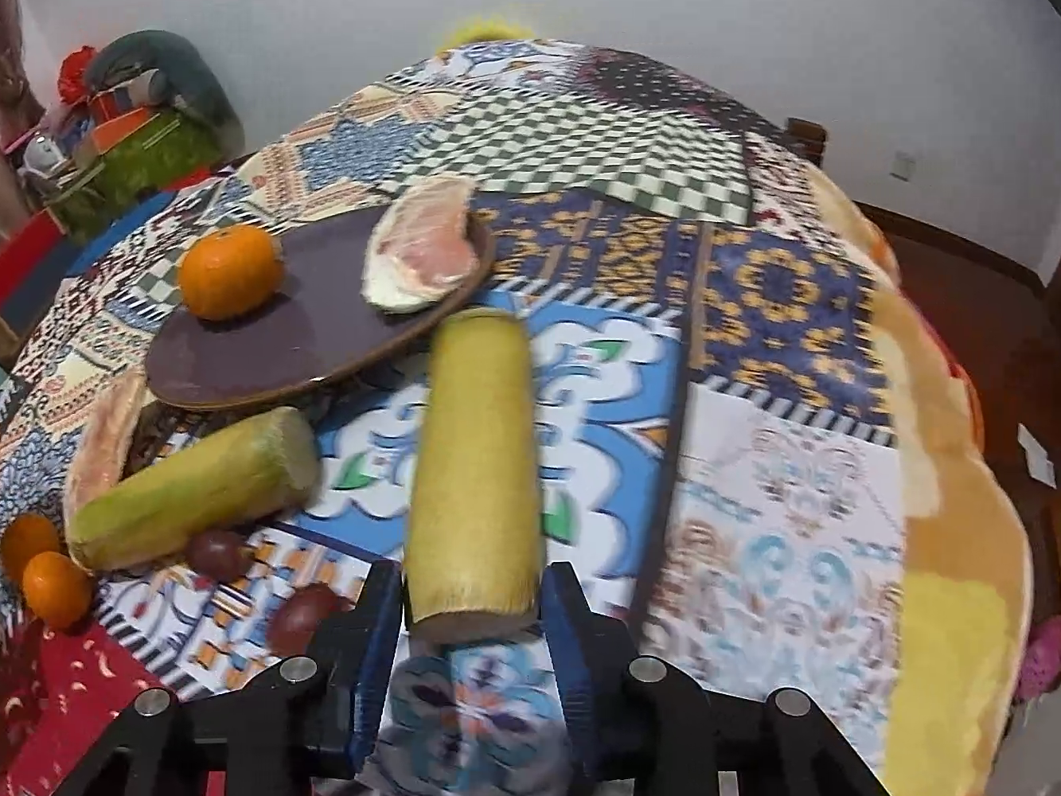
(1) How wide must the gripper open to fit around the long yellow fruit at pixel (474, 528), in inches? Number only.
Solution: 1.4
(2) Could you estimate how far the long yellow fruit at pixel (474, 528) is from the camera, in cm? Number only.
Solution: 12.6
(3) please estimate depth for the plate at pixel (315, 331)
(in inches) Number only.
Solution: 9.1
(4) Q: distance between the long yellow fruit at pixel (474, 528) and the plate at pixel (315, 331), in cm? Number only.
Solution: 15.3
